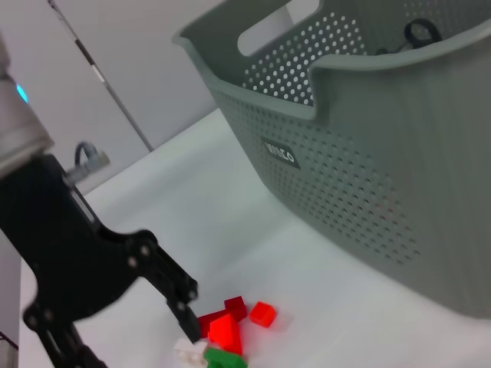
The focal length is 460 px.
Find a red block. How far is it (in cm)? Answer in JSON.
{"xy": [263, 313], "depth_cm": 37.0}
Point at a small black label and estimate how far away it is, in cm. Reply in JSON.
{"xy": [281, 152], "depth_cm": 36.2}
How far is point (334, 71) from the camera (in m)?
0.215
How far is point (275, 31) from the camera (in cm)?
79.9
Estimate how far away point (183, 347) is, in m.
0.382
